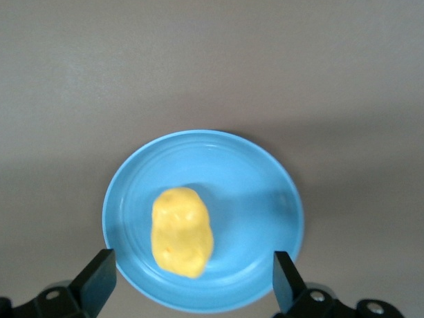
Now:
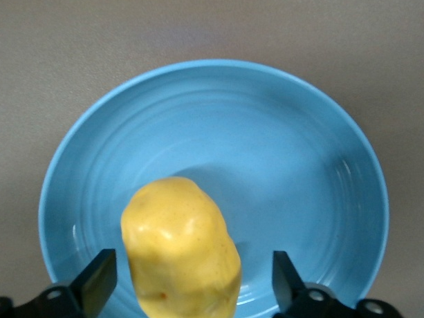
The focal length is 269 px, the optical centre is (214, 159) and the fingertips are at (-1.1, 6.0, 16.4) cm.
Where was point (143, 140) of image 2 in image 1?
[171, 162]
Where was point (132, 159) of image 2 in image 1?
[162, 171]
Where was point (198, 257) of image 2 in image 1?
[191, 232]
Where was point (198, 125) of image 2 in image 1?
[202, 160]
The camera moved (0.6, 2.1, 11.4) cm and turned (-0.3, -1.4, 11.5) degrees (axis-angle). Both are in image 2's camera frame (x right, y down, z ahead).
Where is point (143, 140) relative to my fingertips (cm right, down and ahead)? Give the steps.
Same point in image 1: (171, 162)
Lens distortion: small
With the camera's turn undone = (171, 162) rotated by (0.3, 1.4, -11.5) degrees = (179, 168)
Disparity in x = 179 − 143 = 36 px
Pixels from centre = 179 − 214 = -35 px
Depth = (focal length × move right − pixels from centre × move ahead) ÷ disparity = (269 × 0.6 − (-35) × 11.4) ÷ 36 = (161.4 − (-399)) ÷ 36 = 560.4 ÷ 36 = 15.6 cm
Right of the camera = (x − centre x) × depth ÷ focal length = (143 − 214) × 15.6 ÷ 269 = -4.1 cm
Down from the camera = (y − centre y) × depth ÷ focal length = (140 − 159) × 15.6 ÷ 269 = -1.1 cm
Offset = (right, down, depth) − fingertips = (-4.1, -1.1, 15.6) − (-1.1, 6.0, 16.4) = (-3.0, -7.1, -0.8) cm
Would closing now pinch that exact spot? no
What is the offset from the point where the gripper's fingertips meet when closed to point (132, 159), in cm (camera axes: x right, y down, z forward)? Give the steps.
Same point in image 1: (162, 171)
Lens distortion: small
With the camera's turn undone = (162, 171) rotated by (0.3, 1.4, -11.5) degrees = (172, 179)
Disparity in x = 172 − 132 = 40 px
Pixels from centre = 172 − 214 = -42 px
Depth = (focal length × move right − pixels from centre × move ahead) ÷ disparity = (269 × 0.6 − (-42) × 11.4) ÷ 40 = (161.4 − (-478.8)) ÷ 40 = 640.2 ÷ 40 = 16.0 cm
Right of the camera = (x − centre x) × depth ÷ focal length = (132 − 214) × 16.0 ÷ 269 = -4.9 cm
Down from the camera = (y − centre y) × depth ÷ focal length = (159 − 159) × 16.0 ÷ 269 = 0.0 cm
Offset = (right, down, depth) − fingertips = (-4.9, 0.0, 16.0) − (-1.1, 6.0, 16.4) = (-3.8, -6.0, -0.4) cm
Would closing now pinch that exact spot? no
